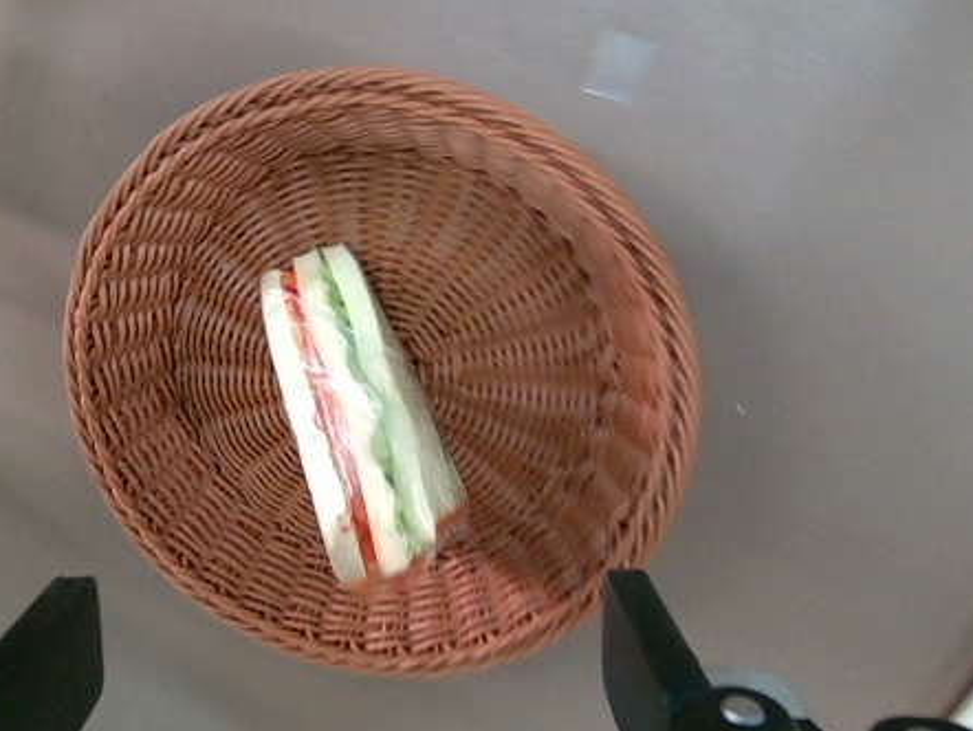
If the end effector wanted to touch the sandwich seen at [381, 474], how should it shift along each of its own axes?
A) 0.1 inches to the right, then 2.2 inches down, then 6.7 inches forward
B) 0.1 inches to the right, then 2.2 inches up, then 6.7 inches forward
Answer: A
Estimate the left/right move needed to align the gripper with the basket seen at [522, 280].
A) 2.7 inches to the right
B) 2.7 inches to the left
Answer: A
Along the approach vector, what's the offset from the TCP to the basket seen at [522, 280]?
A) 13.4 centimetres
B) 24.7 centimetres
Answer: B
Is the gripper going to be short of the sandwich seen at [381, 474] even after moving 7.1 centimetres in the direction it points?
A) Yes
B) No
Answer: A
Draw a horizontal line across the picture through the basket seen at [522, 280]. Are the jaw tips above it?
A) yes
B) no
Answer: B
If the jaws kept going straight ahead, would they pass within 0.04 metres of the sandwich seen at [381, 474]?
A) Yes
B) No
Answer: B
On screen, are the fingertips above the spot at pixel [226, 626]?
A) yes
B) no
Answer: A
